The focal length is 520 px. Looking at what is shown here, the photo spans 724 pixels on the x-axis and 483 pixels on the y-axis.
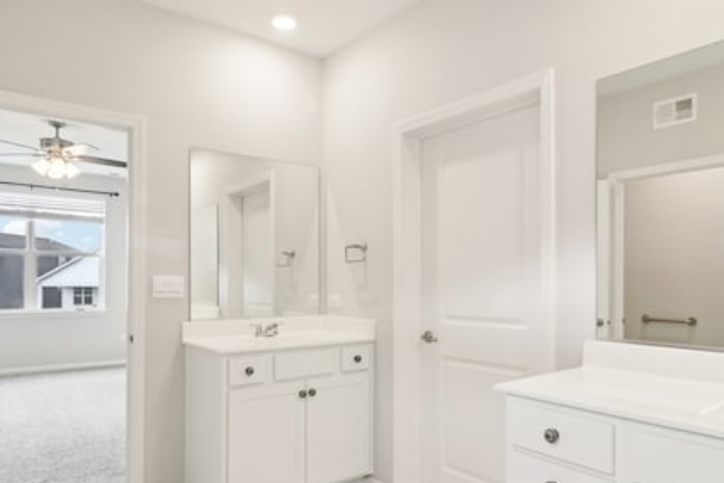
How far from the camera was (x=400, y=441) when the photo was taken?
2.77 m

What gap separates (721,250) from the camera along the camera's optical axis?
169 cm

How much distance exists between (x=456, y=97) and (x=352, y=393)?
5.55ft

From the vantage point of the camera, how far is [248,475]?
8.15 ft

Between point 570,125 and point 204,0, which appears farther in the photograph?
point 204,0

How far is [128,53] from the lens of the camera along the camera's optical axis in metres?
2.88

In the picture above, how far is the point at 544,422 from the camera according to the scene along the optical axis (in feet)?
5.02

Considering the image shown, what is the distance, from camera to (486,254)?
254cm

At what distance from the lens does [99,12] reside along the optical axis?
2.82 m

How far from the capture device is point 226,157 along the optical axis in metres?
3.16

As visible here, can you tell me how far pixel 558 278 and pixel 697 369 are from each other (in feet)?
1.98

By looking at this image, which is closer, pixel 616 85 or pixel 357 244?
pixel 616 85

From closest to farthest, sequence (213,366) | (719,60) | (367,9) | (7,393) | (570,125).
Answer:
(719,60)
(570,125)
(213,366)
(367,9)
(7,393)

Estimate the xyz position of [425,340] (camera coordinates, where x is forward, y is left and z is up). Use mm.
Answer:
(2808, -354, -555)

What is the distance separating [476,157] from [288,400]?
1.58 m

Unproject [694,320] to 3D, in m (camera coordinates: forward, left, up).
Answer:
(1.73, -1.14, -0.27)

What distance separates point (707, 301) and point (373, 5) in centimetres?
224

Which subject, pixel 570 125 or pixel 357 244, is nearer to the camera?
pixel 570 125

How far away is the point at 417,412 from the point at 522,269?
3.39 feet

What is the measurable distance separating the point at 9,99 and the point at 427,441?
8.87 ft

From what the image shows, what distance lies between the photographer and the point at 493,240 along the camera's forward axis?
8.24ft

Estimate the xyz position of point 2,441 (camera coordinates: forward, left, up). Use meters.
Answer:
(3.80, 2.69, -1.51)

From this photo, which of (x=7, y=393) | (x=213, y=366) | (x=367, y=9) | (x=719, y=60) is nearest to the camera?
(x=719, y=60)
